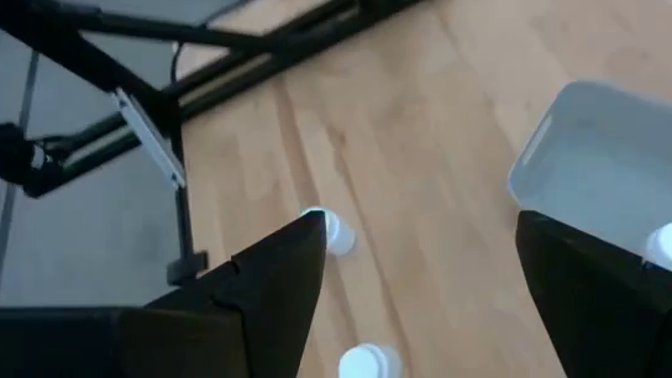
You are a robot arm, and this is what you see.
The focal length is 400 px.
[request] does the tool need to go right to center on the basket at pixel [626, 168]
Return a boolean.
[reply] true
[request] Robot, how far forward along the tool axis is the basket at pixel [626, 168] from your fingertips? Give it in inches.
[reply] 11.1
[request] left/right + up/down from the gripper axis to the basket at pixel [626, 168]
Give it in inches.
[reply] 9.5 right, then 3.8 down
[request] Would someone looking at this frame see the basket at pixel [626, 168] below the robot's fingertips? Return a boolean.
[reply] false
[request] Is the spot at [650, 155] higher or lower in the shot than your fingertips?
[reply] higher
